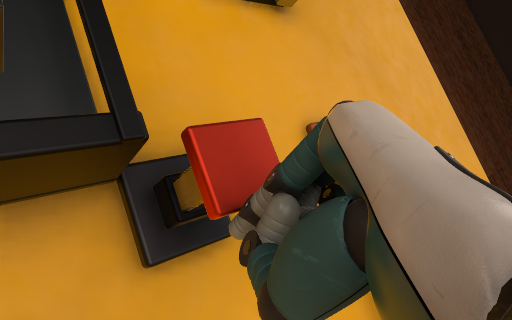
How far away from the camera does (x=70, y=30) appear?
27.6 centimetres

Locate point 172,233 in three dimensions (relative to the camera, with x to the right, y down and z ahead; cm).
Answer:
(-6.4, 5.6, 25.9)

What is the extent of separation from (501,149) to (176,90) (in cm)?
359.9

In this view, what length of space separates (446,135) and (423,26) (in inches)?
115.34

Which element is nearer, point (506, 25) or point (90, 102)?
point (90, 102)

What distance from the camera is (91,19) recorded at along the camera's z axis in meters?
0.199

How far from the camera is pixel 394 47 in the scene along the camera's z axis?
0.651m

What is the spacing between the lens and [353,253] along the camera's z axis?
9.4cm

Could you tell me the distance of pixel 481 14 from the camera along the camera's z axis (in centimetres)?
416.8

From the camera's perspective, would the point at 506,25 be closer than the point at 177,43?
No

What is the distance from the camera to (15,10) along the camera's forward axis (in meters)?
0.256

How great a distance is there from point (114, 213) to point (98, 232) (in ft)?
0.058

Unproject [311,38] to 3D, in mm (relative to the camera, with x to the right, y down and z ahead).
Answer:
(81, -177, 495)

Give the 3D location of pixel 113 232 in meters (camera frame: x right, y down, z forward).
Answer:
(-0.105, 0.053, 0.249)

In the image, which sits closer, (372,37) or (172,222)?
(172,222)

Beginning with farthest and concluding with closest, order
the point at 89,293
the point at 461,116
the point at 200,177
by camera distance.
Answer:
the point at 461,116, the point at 89,293, the point at 200,177

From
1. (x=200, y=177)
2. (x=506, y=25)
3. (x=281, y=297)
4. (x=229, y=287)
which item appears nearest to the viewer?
(x=281, y=297)

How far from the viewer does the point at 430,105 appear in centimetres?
65.0

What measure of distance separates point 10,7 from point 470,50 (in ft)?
14.217

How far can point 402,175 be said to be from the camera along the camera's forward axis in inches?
3.55

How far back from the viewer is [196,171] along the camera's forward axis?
18.7cm

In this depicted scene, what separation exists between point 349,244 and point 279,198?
0.196 feet

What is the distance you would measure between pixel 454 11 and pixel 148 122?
4.541 m
